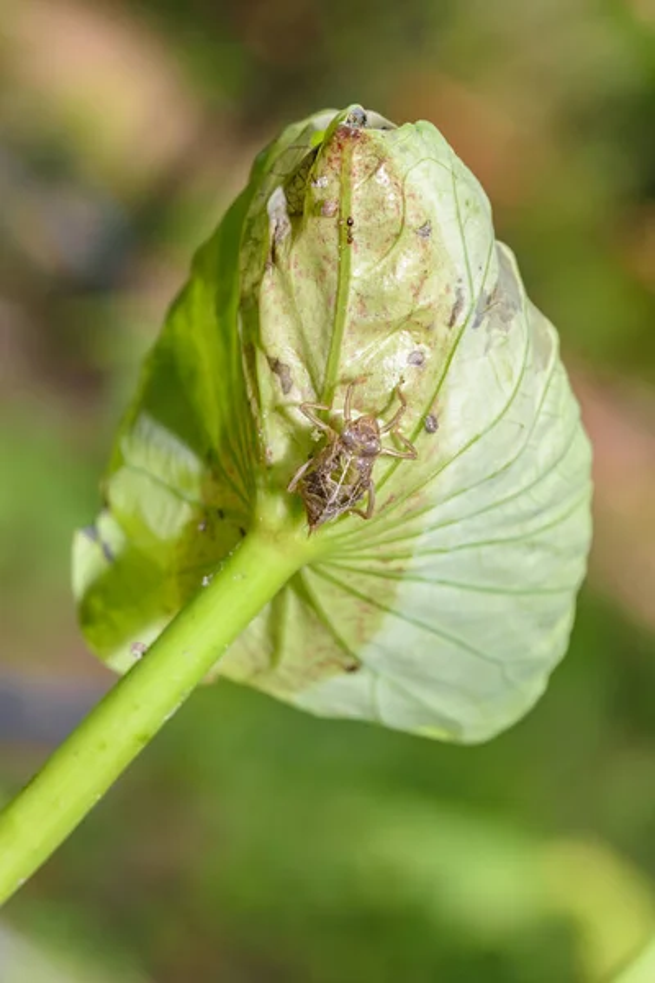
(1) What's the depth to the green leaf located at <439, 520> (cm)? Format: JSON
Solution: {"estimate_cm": 22.0}
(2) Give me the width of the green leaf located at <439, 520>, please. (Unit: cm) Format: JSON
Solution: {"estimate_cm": 6.6}
